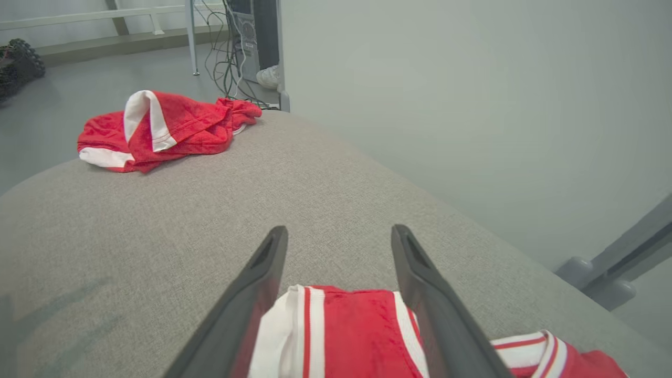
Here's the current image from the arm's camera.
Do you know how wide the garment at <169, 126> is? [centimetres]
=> About 8.4 centimetres across.
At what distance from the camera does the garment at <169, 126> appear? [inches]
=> The depth is 13.2 inches.
